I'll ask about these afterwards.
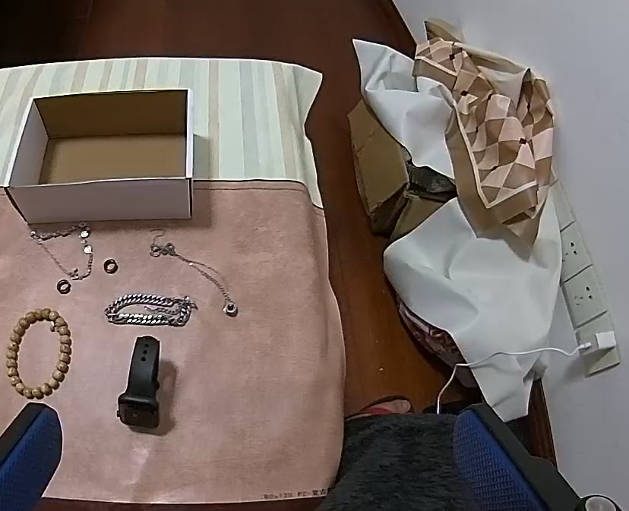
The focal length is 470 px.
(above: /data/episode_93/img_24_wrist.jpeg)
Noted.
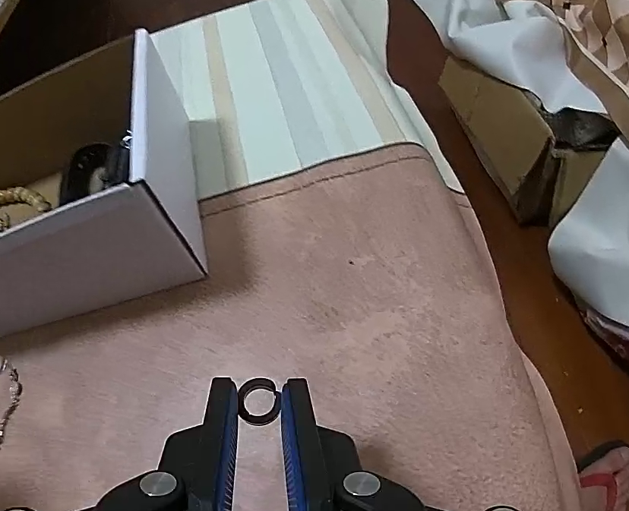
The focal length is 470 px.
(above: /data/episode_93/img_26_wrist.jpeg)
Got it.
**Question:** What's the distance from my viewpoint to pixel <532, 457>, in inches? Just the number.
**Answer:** 6.0

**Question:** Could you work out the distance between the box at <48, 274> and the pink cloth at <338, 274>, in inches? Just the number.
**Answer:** 5.1

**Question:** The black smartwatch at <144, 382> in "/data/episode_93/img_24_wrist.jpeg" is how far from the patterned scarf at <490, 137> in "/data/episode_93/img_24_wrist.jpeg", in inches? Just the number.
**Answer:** 30.2

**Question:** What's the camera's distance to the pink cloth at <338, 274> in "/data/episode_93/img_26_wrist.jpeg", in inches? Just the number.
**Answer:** 8.1

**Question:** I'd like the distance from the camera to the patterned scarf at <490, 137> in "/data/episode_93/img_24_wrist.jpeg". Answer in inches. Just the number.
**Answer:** 33.3

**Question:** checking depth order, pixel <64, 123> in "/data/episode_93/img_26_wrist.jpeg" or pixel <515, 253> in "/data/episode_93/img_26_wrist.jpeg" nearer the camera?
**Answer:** pixel <64, 123> in "/data/episode_93/img_26_wrist.jpeg"

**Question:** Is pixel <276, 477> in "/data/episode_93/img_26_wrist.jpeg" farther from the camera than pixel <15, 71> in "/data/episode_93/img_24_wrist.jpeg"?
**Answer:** no

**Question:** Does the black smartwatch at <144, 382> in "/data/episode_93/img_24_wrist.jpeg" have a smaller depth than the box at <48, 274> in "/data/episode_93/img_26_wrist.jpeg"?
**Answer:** no

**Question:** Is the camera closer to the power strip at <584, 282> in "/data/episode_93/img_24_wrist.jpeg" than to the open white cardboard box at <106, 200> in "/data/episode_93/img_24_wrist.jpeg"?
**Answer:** no

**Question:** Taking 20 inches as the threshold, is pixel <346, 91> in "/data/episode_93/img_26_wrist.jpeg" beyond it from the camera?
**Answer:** no

